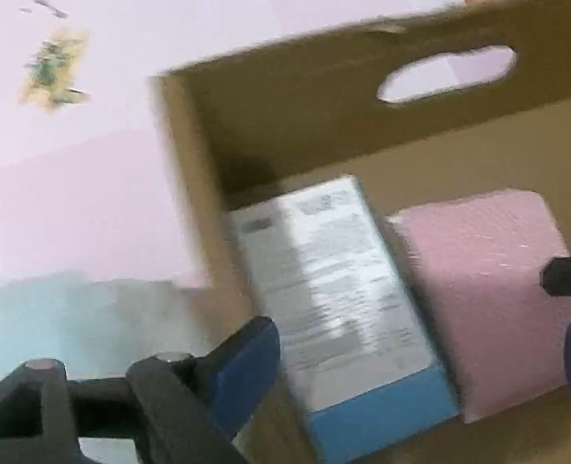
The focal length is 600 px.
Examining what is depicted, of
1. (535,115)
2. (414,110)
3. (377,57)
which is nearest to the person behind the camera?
(377,57)

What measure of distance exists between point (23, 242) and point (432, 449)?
9.63 inches

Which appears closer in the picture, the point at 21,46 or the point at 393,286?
the point at 393,286

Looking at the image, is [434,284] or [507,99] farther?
[507,99]

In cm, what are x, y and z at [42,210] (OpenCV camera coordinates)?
(-14.2, -1.0, 32.5)

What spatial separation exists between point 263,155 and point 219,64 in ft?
0.267

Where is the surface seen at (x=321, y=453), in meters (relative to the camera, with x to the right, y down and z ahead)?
(0.012, 0.096, 0.247)

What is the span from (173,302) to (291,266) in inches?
3.37

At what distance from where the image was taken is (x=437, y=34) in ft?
0.839

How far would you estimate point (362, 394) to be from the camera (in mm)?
260

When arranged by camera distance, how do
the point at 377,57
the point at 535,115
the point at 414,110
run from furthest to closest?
the point at 535,115
the point at 414,110
the point at 377,57

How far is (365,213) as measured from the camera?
0.302 m

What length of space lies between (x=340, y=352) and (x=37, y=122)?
232mm

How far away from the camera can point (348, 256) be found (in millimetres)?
293

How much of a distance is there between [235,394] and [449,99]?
9.47 inches

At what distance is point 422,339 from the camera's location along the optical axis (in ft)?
0.888

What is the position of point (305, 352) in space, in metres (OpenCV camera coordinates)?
(0.008, 0.055, 0.272)

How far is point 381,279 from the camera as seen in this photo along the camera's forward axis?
0.288 meters

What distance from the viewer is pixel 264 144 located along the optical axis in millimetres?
293

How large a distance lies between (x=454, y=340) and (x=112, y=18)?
303mm

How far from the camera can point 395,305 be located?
0.925 ft

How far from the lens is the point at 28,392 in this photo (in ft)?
0.310

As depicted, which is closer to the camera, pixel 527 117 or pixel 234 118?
pixel 234 118
